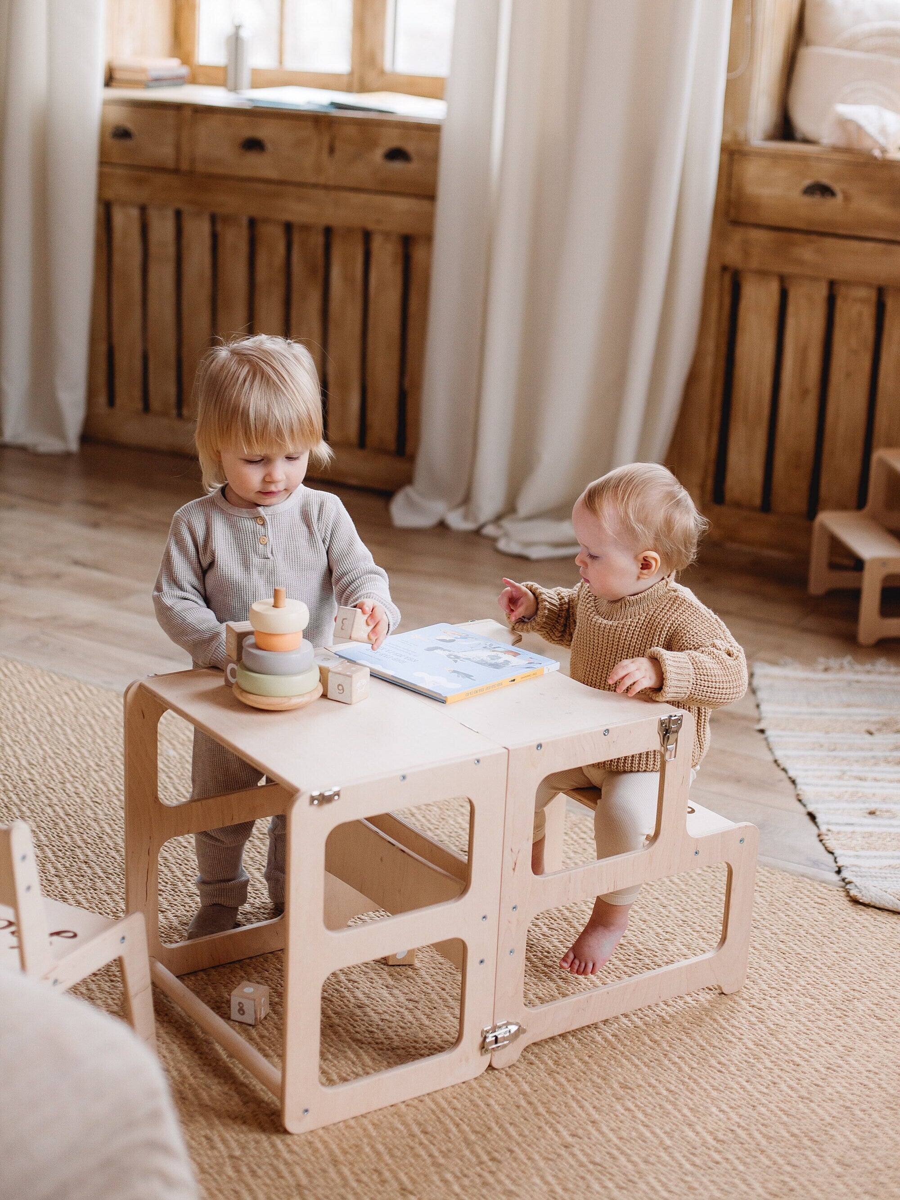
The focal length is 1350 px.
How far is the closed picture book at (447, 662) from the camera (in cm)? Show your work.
Edge pixels: (334, 648), (558, 667)
True size: about 24.4 cm
Size in the image = sqrt((558 - 334)^2 + (667 - 648)^2) = 225 px
Distance = focal length * true size / size in the image = 1350 * 24.4 / 225 = 146.4 cm
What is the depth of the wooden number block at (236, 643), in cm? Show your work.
Edge pixels: (237, 621), (237, 662)
True size: about 4.1 cm
Size in the image = 662 - 621 = 41 px
Distance = focal length * true size / size in the image = 1350 * 4.1 / 41 = 135.0 cm
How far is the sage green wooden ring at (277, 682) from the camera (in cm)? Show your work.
Edge pixels: (235, 680), (319, 679)
True size: about 8.1 cm
Size in the image = sqrt((319 - 235)^2 + (680 - 679)^2) = 84 px
Distance = focal length * true size / size in the image = 1350 * 8.1 / 84 = 130.2 cm
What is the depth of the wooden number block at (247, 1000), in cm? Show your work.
Edge pixels: (249, 982), (249, 1024)
True size: about 4.6 cm
Size in the image = 1024 - 982 = 42 px
Distance = focal length * true size / size in the image = 1350 * 4.6 / 42 = 147.9 cm
